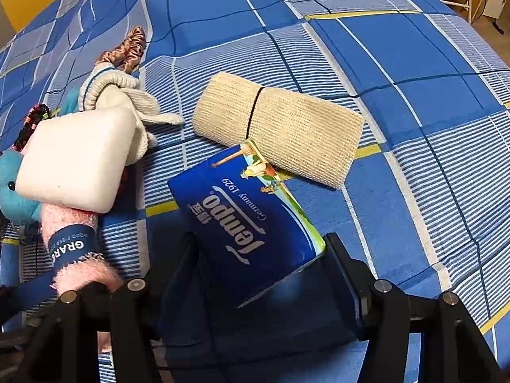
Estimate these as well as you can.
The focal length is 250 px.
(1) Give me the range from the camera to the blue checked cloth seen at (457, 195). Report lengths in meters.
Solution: 0.128 meters
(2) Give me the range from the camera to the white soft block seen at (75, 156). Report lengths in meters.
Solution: 0.105 meters
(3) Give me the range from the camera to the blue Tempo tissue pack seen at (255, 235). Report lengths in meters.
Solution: 0.105 meters
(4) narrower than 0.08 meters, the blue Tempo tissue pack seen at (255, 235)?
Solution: yes
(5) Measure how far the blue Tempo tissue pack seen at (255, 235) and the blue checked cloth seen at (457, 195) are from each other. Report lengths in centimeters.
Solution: 14.1 centimeters
